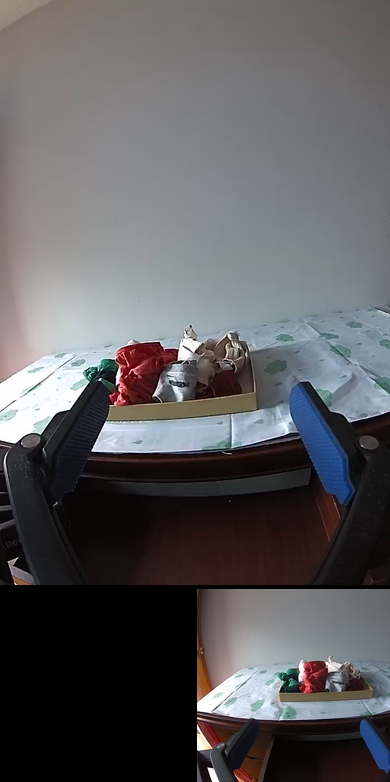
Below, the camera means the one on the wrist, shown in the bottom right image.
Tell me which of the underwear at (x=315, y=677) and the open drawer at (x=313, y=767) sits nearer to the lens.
the open drawer
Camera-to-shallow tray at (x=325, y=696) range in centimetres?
36.9 cm
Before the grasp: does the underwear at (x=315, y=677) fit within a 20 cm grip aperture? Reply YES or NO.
YES
